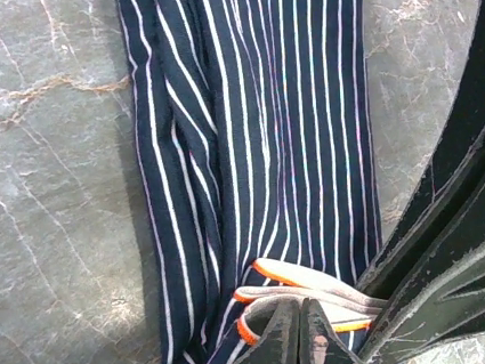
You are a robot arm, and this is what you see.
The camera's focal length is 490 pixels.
distance gripper fingertips→the striped cloth at 243,42?
1: 15.2cm 2: 8.9cm
2
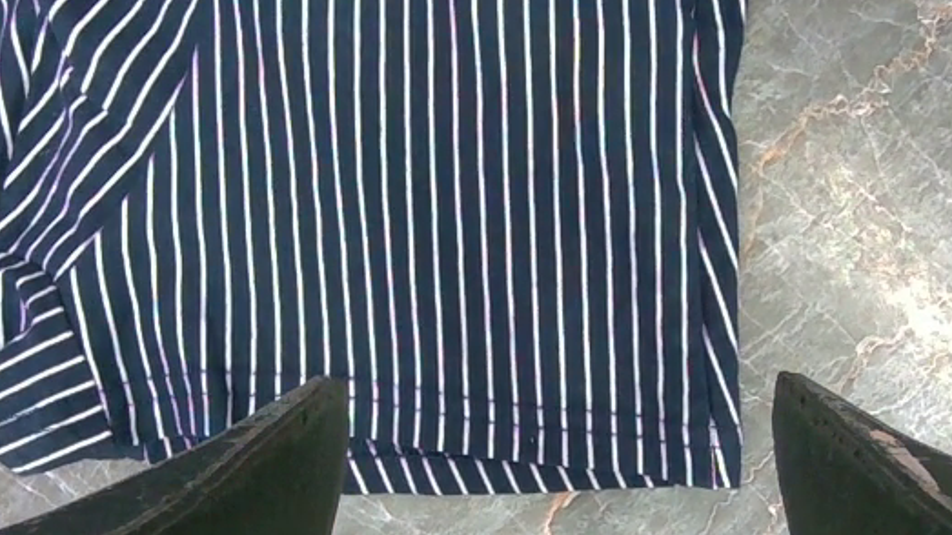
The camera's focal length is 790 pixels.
distance gripper fingertips→the striped cloth at 257,122?
1: 29.1cm 2: 18.3cm 3: 7.2cm 4: 11.5cm
4
